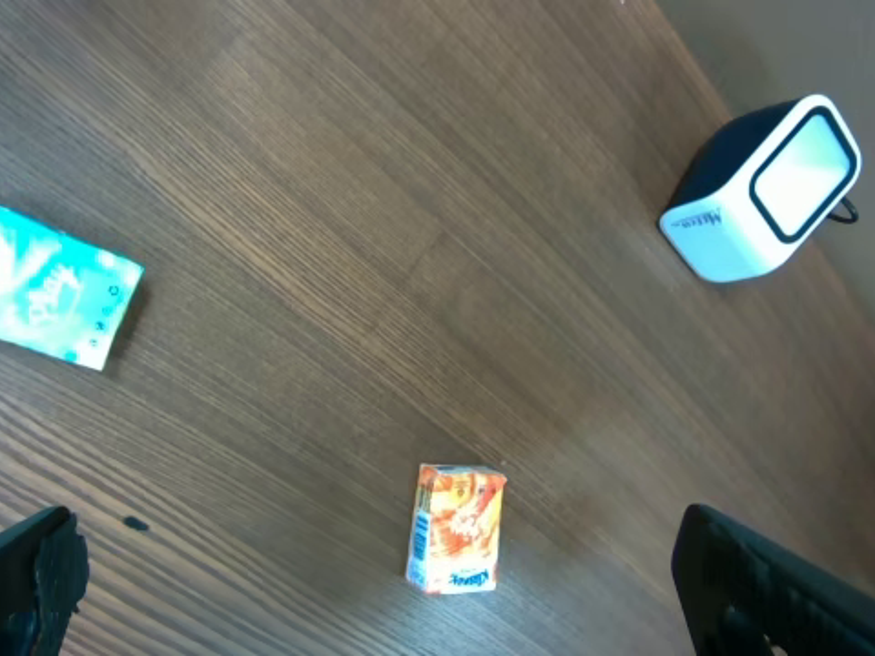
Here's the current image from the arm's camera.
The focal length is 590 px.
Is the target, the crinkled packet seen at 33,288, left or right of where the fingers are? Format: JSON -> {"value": "left"}
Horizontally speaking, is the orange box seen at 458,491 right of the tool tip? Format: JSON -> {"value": true}
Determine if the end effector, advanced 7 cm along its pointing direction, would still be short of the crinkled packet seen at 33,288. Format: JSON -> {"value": true}
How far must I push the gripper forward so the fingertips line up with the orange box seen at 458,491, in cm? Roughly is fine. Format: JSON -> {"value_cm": 21}
